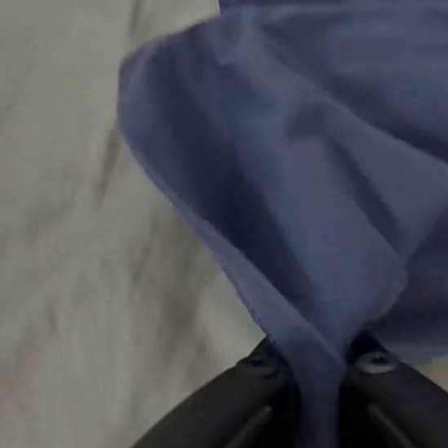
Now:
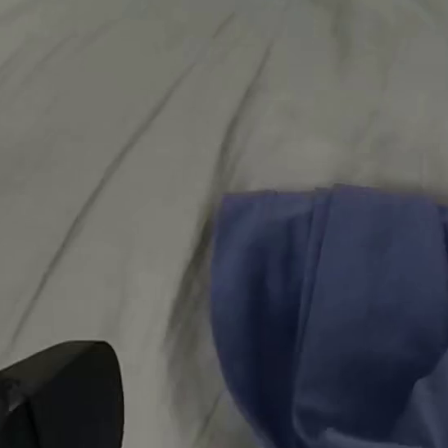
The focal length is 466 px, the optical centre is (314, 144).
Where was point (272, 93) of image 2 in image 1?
out of view
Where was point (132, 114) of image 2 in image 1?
[51, 6]
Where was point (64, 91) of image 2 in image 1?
out of view
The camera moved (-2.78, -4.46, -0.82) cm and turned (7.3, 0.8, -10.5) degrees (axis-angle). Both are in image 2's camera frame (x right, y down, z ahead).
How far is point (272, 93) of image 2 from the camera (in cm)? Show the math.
In image 1: out of view, so can't triangulate
Estimated depth ≈ 20.7 cm
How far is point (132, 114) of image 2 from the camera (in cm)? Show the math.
In image 1: (51, 6)
Lens distortion: too large to triangulate
Estimated depth ≈ 19.3 cm
